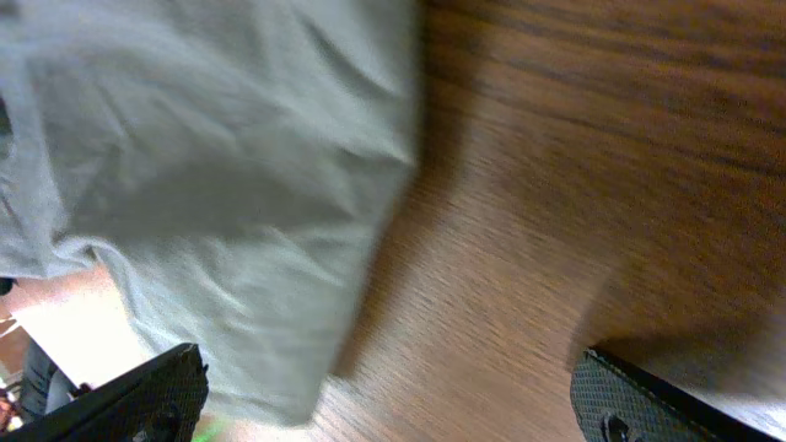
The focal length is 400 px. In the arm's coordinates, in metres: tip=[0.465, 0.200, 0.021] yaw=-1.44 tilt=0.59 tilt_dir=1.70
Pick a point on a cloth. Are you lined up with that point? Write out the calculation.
Cloth: at (209, 155)
Spot straight below the gripper: (445, 302)
Offset right in the image ~ -0.091 m
Offset up in the image ~ 0.033 m
Image right, in the arm's axes = (cos(yaw), sin(yaw)) = (cos(-1.44), sin(-1.44)) = (0.130, -0.991)
Image up, in the arm's axes = (-sin(yaw), cos(yaw)) = (0.991, 0.130)
Move = offset right * image right + offset up * image up = -0.091 * (0.130, -0.991) + 0.033 * (0.991, 0.130) = (0.021, 0.094) m
New position = tip + move = (0.465, 0.200) + (0.021, 0.094) = (0.486, 0.294) m
Length of the move = sqrt(0.021**2 + 0.094**2) = 0.096 m
Lined up (within 0.02 m)? 0.096 >= 0.02, so no
